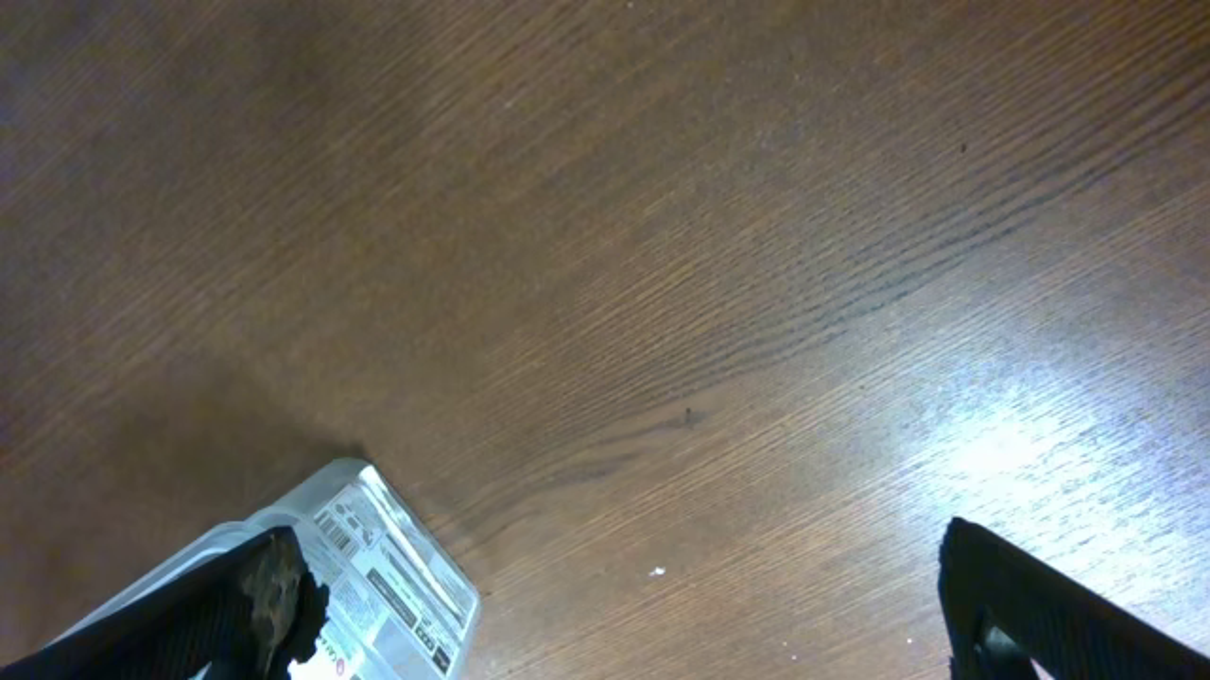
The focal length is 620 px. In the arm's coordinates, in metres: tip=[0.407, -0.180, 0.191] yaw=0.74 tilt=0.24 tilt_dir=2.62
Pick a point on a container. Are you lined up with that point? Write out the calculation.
Container: pixel (397, 633)
Spot straight below the gripper: (633, 328)
Error right in the image ≈ -0.094 m
Error up in the image ≈ -0.118 m
Image right, in the arm's axes = (cos(yaw), sin(yaw)) = (cos(0.74), sin(0.74)) = (0.738, 0.674)
Image up, in the arm's axes = (-sin(yaw), cos(yaw)) = (-0.674, 0.738)
Move = error right * image right + error up * image up = -0.094 * (0.738, 0.674) + (-0.118) * (-0.674, 0.738) = (0.010, -0.150) m
New position = tip + move = (0.407, -0.180) + (0.010, -0.150) = (0.417, -0.330) m
Length of the move = sqrt(0.010^2 + (-0.150)^2) = 0.150 m
Lined up (within 0.02 m)? 0.150 >= 0.02, so no
